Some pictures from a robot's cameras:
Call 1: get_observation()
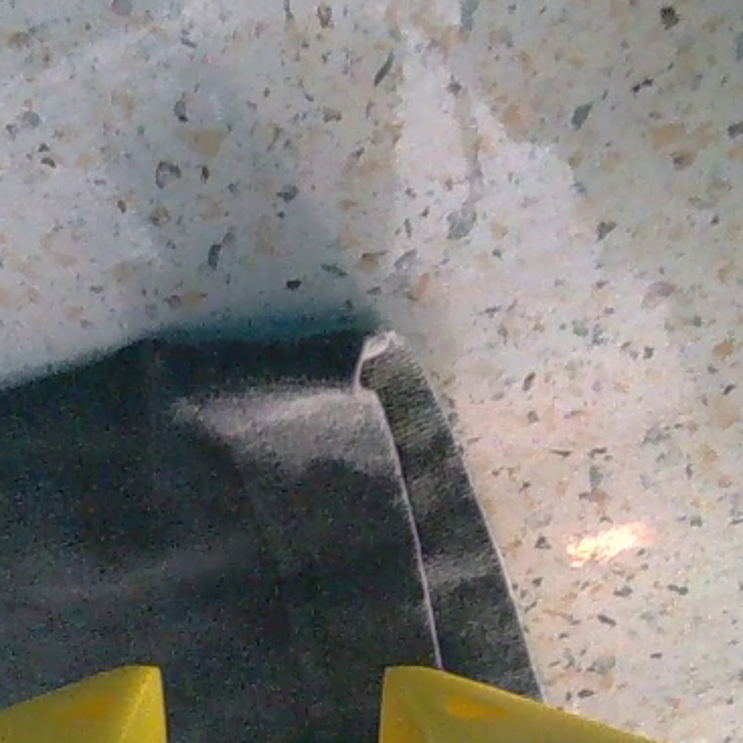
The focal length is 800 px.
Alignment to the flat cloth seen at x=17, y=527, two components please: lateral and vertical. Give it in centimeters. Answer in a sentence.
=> The gripper is lined up with the flat cloth seen at x=17, y=527 once it moves 3.8 cm left and 0.3 cm up.
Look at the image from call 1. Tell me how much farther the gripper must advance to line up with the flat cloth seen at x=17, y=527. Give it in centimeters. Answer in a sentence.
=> The fingertips would draw even with the flat cloth seen at x=17, y=527 after a forward move of 3.1 cm.
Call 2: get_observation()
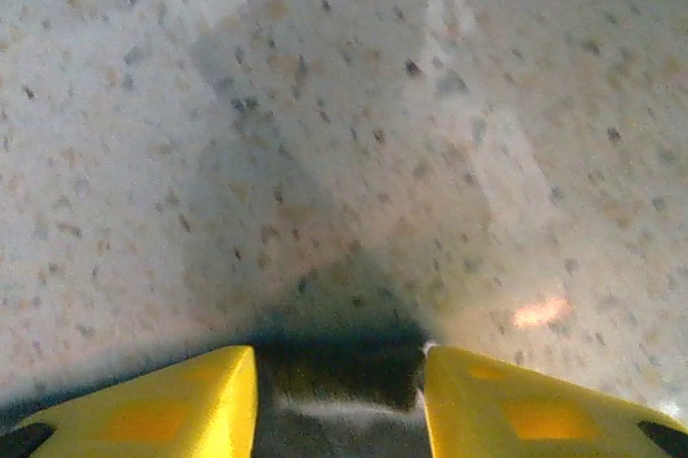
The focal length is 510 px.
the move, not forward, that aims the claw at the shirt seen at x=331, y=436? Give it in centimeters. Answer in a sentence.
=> To point right at the shirt seen at x=331, y=436, I need to shift 0.2 cm left and 2.8 cm down.
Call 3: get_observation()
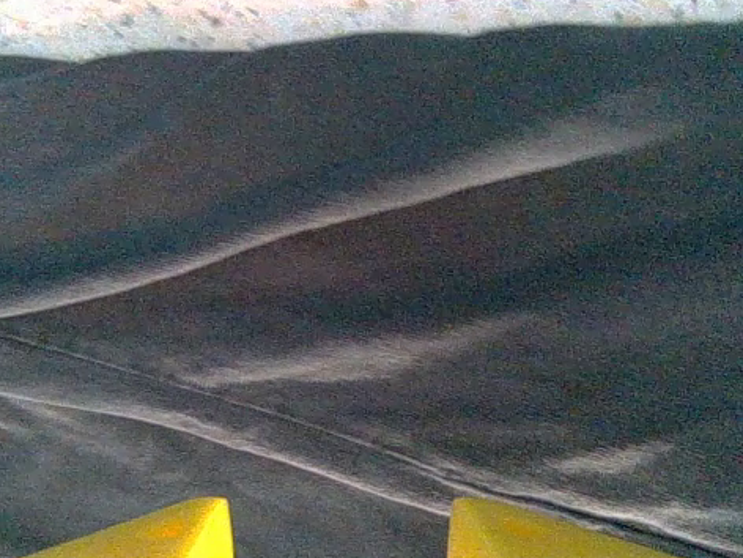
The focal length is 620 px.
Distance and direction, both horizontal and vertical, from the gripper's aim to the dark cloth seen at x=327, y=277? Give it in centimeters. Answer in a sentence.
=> Lining up the fingers on the dark cloth seen at x=327, y=277 means moving them 0.2 cm left and 0.6 cm up.
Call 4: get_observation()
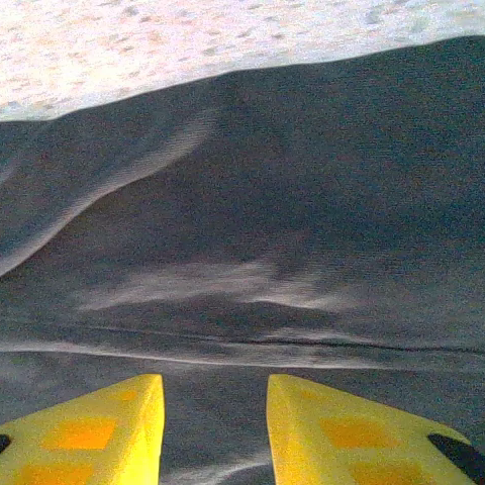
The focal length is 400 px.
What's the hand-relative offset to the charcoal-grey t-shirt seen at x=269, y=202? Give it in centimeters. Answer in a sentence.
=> Your fingertips get to the charcoal-grey t-shirt seen at x=269, y=202 if you move the hand 2.4 cm right, 1.5 cm up and 8.9 cm forward.
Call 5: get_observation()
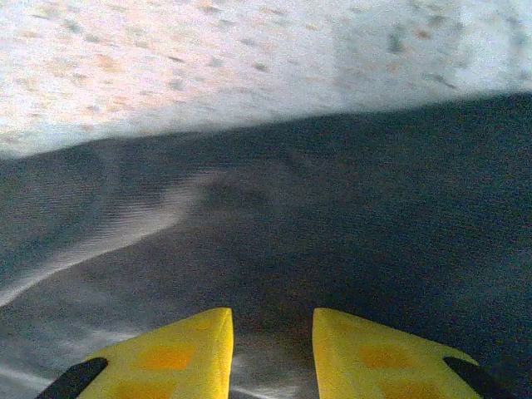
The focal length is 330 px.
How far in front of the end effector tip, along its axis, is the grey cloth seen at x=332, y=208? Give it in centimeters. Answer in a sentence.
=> The approach depth from the fingertips to the grey cloth seen at x=332, y=208 is about 1.2 cm.
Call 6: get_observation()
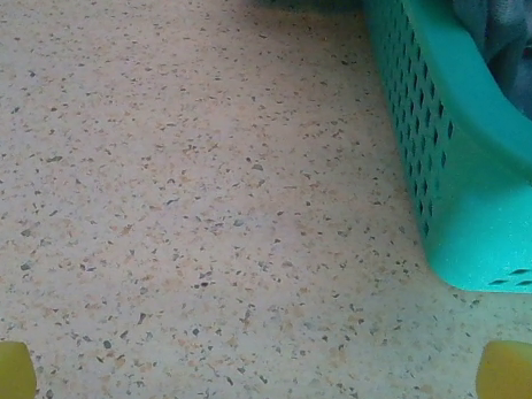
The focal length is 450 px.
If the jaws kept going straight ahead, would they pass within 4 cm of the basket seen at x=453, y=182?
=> Nope
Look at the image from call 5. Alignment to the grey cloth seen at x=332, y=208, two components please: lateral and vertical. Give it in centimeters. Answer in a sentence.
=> Aligning the claw with the grey cloth seen at x=332, y=208 in the gripper's own frame takes 1.7 cm right and 3.1 cm up.
